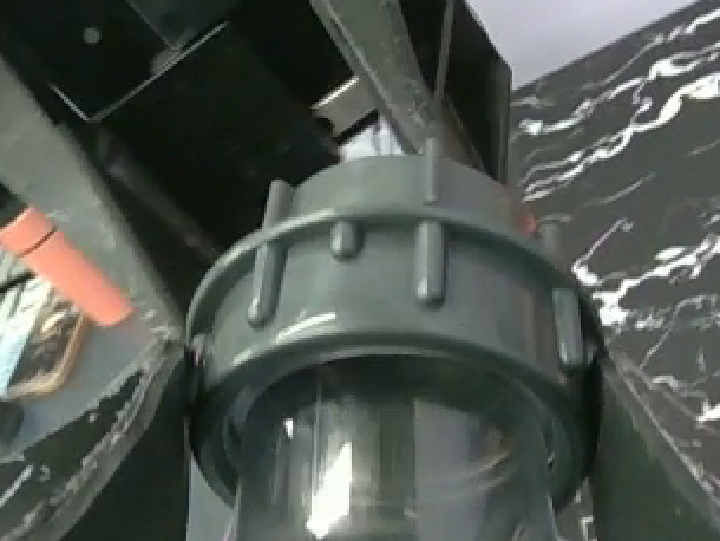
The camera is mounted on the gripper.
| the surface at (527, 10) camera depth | 72.3 centimeters |
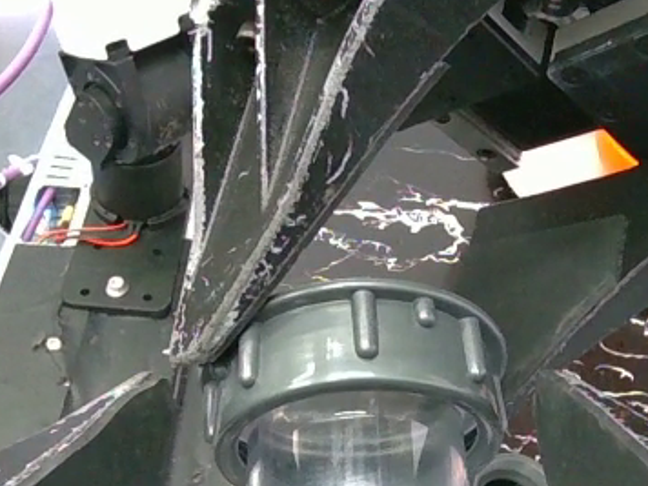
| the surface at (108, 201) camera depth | 49.6 centimeters |
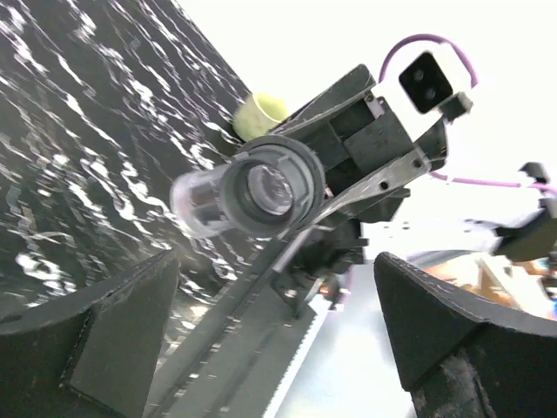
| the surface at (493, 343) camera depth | 6.8 centimeters |
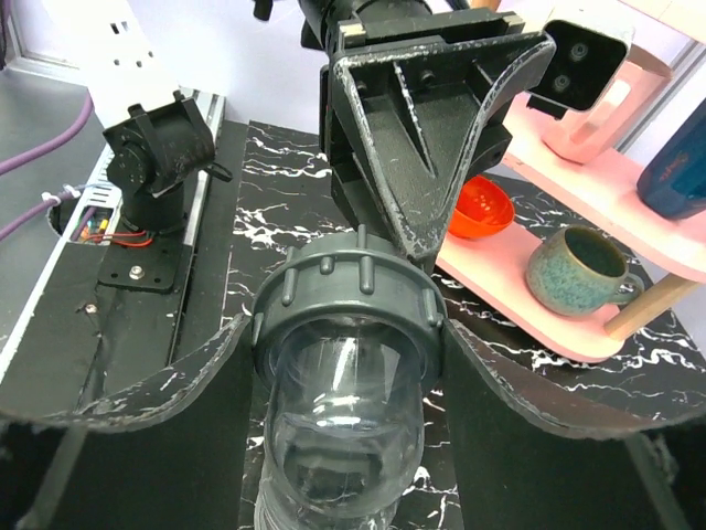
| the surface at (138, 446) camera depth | 6.4 centimeters |
